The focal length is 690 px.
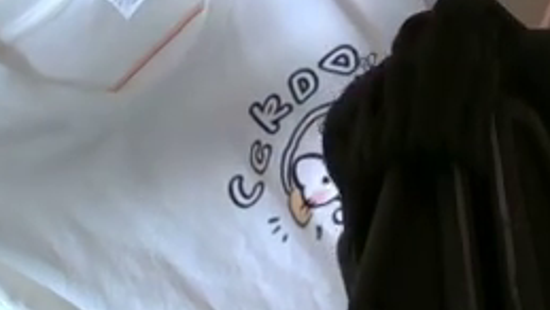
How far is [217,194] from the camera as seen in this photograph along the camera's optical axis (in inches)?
23.61

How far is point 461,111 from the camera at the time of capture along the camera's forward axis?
10.0cm

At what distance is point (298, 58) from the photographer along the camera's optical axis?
58.1 cm

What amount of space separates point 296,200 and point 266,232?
0.158 ft

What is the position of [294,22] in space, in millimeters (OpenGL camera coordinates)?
(17, 106, -557)

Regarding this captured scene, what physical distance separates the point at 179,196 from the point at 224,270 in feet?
0.339

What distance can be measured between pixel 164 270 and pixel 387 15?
285 millimetres

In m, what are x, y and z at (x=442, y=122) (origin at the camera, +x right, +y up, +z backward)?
(0.024, 0.005, -0.099)

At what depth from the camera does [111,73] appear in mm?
484

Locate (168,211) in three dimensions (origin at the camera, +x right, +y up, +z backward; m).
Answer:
(-0.079, -0.044, -0.572)

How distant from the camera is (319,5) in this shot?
1.830 feet

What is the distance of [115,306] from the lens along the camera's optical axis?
56.0 cm

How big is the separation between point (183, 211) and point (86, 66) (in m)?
0.157

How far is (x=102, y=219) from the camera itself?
53.0 cm

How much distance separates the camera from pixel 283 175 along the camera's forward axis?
0.656 metres

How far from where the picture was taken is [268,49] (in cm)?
56.2
